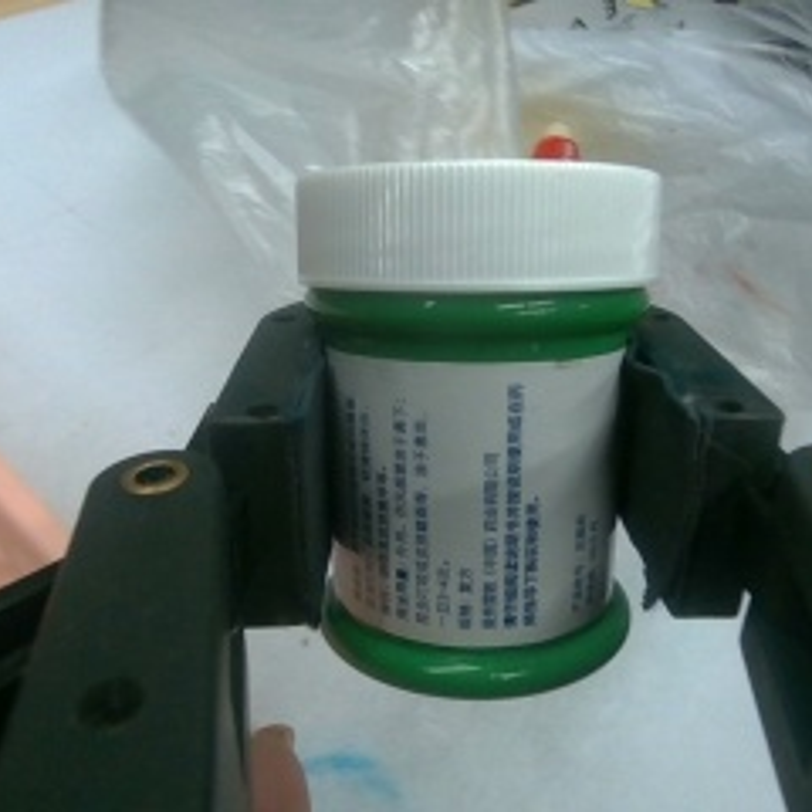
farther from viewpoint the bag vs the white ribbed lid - The bag.
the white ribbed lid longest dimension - 0.044 metres.
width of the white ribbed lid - 0.014 metres.
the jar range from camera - 0.088 metres.
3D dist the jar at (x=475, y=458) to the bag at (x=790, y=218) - 0.338 metres.
